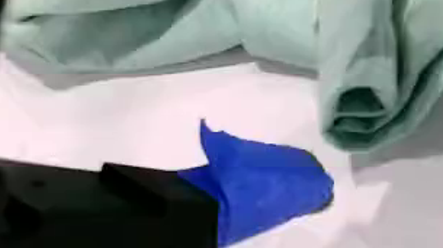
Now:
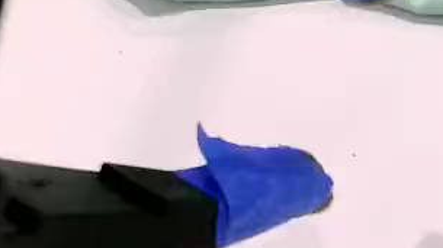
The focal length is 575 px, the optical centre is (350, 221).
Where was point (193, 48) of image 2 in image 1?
[98, 132]
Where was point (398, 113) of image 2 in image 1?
[338, 202]
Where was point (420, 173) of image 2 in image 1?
out of view
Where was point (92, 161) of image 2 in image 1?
out of view
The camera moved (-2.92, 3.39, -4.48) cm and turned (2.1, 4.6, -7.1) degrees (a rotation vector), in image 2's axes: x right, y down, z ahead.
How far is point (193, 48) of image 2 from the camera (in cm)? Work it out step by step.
Match in image 1: (98, 132)
Lens distortion: small
Without the rotation = (98, 132) rotated by (-2.1, -4.6, 7.1) degrees = (55, 116)
Shift in x = 55 - 193 = -138 px
Pixels from centre = 55 - 350 = -295 px
Depth = (focal length * move right - pixels from centre * move ahead) / shift = (575 * (-2.92) - (-295) * (-4.48)) / (-138) = (-1679 - 1321.6) / (-138) = -3000.6 / (-138) = 21.7 cm
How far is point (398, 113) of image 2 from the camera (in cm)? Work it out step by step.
Match in image 1: (338, 202)
Lens distortion: small
Without the rotation = (338, 202) rotated by (-2.1, -4.6, 7.1) degrees = (293, 219)
Shift in y = 219 - 113 = 106 px
Pixels from centre = 219 - 221 = -2 px
Depth = (focal length * move down - pixels from centre * move ahead) / shift = (575 * 3.39 - (-2) * (-4.48)) / 106 = (1949.25 - 8.96) / 106 = 1940.29 / 106 = 18.3 cm
